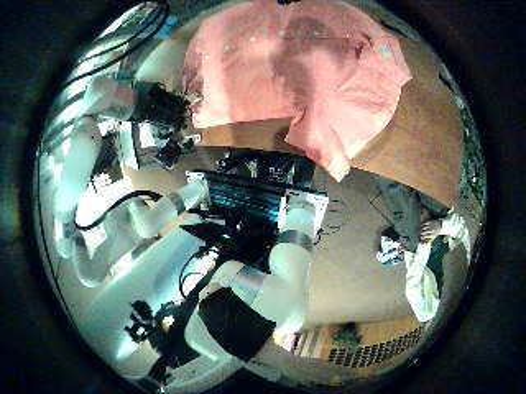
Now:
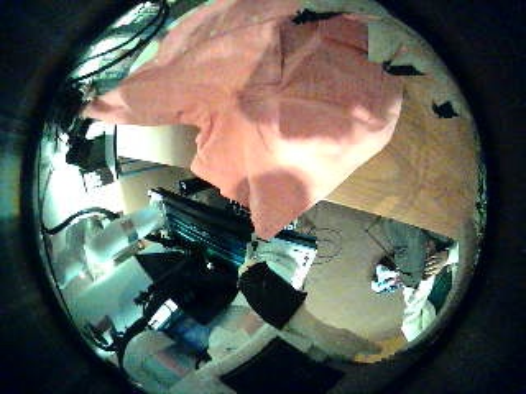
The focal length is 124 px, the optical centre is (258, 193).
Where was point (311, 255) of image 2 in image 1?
[326, 202]
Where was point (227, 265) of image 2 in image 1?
[264, 220]
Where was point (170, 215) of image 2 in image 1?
[211, 189]
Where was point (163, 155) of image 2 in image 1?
[217, 138]
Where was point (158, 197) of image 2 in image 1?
[200, 175]
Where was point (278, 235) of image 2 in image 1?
[303, 190]
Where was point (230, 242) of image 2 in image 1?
[268, 200]
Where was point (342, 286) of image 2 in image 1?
[350, 256]
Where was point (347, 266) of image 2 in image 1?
[354, 236]
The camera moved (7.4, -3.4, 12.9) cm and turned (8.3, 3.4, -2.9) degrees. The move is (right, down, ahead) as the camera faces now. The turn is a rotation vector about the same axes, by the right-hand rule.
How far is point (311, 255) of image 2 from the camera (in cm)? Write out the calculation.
Match in image 1: (326, 202)
Lens distortion: too large to triangulate
Depth by eye ≈ 20.7 cm
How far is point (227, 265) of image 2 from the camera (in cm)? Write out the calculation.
Match in image 1: (264, 220)
Lens distortion: too large to triangulate
Depth by eye ≈ 32.6 cm
